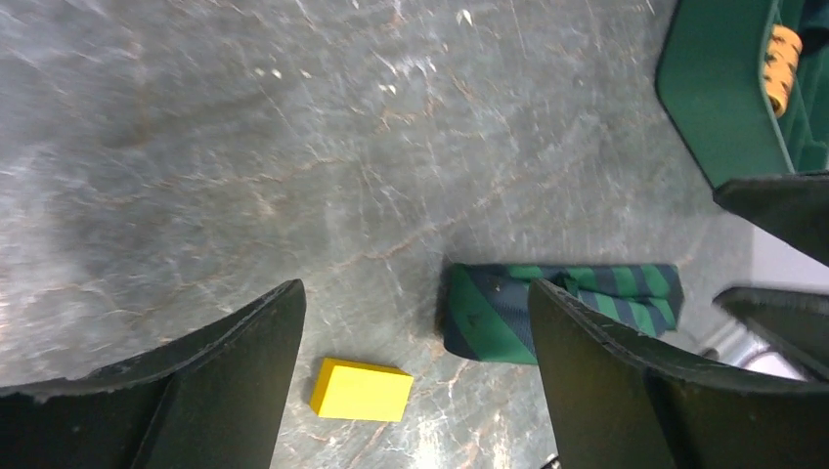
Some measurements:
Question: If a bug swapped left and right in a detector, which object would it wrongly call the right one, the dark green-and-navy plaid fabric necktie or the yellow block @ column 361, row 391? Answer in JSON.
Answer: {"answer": "the yellow block"}

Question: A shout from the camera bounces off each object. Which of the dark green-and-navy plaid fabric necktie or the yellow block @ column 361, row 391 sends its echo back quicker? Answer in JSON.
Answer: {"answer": "the yellow block"}

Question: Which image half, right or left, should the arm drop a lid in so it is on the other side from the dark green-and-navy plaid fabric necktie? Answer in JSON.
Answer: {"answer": "left"}

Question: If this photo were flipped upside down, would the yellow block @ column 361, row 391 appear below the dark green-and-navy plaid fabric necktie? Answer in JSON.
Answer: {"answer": "no"}

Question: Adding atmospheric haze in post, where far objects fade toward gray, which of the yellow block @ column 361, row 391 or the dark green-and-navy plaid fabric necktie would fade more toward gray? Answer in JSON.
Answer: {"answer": "the dark green-and-navy plaid fabric necktie"}

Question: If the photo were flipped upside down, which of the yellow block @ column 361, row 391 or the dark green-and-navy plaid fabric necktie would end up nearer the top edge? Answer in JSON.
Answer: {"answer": "the yellow block"}

